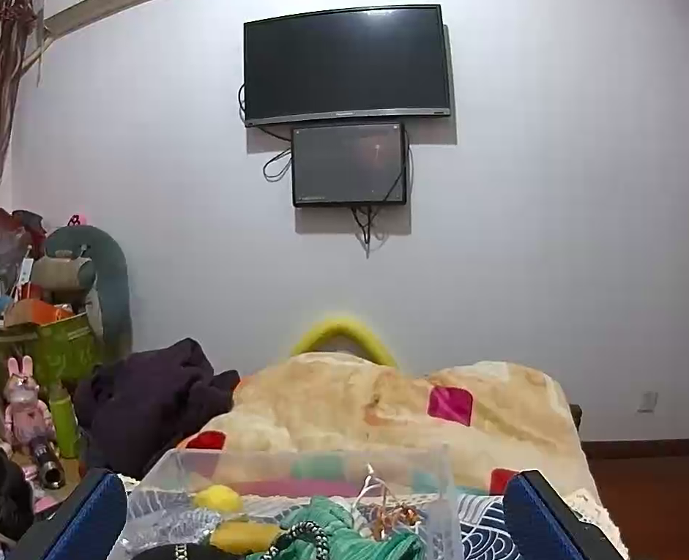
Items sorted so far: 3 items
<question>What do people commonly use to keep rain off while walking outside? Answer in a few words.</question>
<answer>An umbrella or a raincoat</answer>
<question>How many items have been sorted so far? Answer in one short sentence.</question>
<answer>So far, 3 items have been sorted.</answer>
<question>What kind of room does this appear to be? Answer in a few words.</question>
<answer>A bedroom in a home</answer>
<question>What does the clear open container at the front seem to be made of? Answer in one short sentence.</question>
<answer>It seems to be made of transparent plastic.</answer>
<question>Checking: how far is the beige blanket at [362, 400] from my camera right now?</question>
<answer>about 2.7 ft</answer>
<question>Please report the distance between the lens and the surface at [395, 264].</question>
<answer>about 5.3 ft</answer>
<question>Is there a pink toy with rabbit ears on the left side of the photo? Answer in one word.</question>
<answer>Yes</answer>
